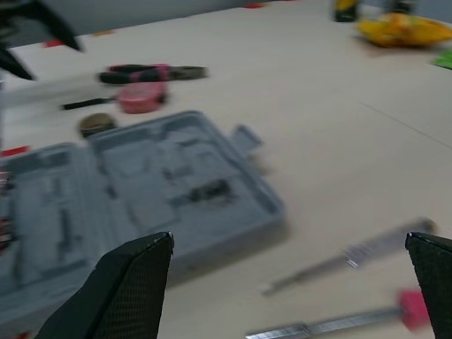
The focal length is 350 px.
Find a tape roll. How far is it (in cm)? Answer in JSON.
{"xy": [97, 123], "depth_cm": 39.5}
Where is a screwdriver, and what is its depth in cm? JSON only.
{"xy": [410, 310], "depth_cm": 18.6}
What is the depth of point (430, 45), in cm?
51.1
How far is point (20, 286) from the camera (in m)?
0.221
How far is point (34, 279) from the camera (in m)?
0.224
